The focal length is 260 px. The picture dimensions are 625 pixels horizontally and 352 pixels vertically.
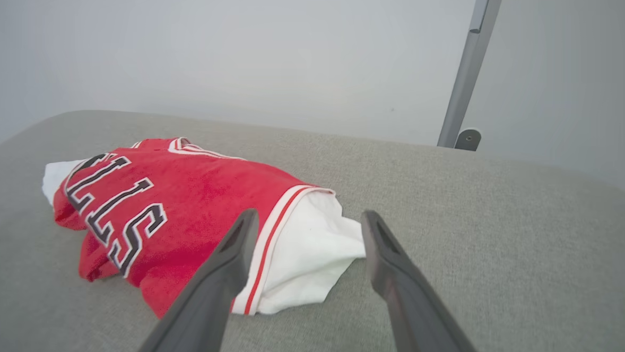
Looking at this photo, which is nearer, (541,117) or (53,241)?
(53,241)

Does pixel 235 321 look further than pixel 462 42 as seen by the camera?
No

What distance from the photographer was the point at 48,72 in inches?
28.39

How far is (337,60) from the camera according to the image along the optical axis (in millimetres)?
489

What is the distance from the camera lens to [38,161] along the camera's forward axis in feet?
1.240

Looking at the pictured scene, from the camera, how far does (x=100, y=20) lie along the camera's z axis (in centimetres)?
56.7

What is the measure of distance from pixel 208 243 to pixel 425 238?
18.6cm

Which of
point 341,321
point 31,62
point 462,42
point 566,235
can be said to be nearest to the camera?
point 341,321

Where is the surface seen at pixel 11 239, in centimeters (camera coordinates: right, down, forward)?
(-33.1, 7.0, 26.3)

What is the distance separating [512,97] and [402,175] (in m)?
0.351

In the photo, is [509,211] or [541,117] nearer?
[509,211]

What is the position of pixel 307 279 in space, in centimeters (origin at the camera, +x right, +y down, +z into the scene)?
(-0.4, 7.6, 19.5)

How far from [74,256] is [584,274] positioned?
0.461 metres

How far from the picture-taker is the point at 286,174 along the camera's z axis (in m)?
0.258

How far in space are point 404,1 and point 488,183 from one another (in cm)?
30.2

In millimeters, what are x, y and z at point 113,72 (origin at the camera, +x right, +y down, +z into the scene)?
(-530, -275, 660)

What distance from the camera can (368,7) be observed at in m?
0.418

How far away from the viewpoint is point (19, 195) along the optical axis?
1.041 ft

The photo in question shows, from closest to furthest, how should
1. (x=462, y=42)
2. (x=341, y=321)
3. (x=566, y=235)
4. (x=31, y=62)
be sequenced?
1. (x=341, y=321)
2. (x=566, y=235)
3. (x=462, y=42)
4. (x=31, y=62)

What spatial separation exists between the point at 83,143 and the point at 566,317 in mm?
618

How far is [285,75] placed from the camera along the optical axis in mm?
539

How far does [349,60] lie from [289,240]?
398 mm

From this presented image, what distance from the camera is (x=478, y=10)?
1.266 ft
